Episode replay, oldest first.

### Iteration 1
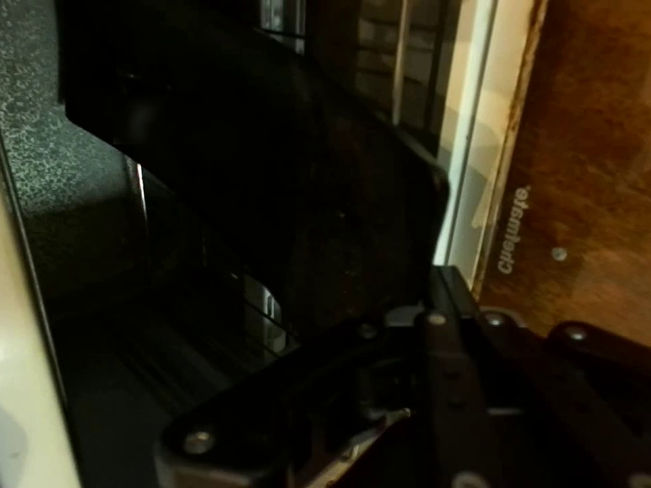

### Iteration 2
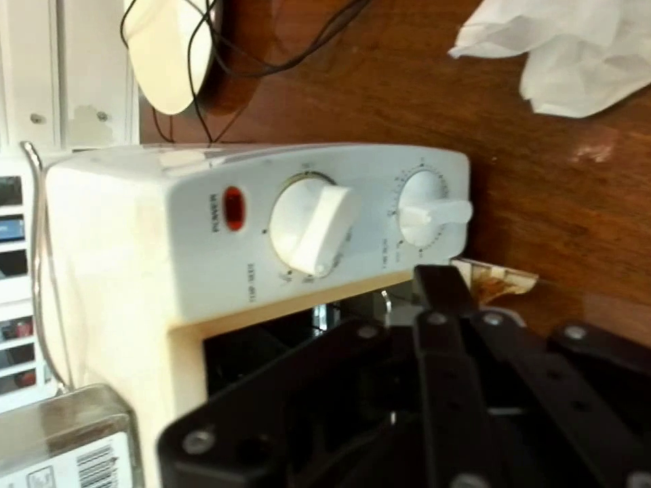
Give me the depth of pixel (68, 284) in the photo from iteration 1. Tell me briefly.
I'd say 0.343 m.
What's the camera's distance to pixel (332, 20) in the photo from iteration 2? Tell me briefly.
0.386 m or so.
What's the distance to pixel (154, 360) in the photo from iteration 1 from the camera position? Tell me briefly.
0.309 m from the camera.
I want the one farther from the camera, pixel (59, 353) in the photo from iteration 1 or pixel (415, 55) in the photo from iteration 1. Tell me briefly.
It would be pixel (59, 353) in the photo from iteration 1.
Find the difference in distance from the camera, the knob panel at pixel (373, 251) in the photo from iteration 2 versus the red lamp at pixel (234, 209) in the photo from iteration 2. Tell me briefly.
It's 0.051 m deeper.
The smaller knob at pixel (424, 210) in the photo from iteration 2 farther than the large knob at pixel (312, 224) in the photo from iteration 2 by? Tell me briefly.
Something like 0.038 m.
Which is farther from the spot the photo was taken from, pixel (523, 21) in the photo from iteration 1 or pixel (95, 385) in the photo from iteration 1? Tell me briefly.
Pixel (95, 385) in the photo from iteration 1 is more distant.
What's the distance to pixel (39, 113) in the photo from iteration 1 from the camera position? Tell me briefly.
The depth is 0.304 m.
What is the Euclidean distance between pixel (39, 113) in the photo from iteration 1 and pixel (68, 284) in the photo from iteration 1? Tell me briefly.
0.112 m
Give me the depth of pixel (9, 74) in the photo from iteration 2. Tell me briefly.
That's 1.321 m.
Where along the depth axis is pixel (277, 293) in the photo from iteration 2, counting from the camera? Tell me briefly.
Around 0.203 m.
